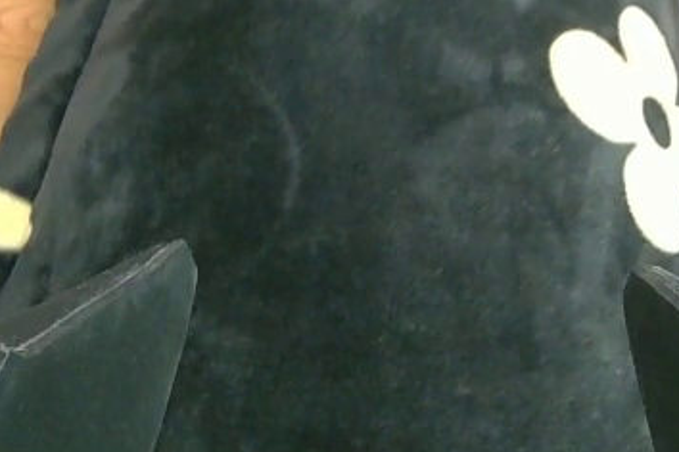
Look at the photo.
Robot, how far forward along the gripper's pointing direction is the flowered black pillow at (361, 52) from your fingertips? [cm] 11.7 cm
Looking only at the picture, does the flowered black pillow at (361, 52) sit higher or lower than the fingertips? higher
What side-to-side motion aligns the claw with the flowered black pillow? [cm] left 1.8 cm
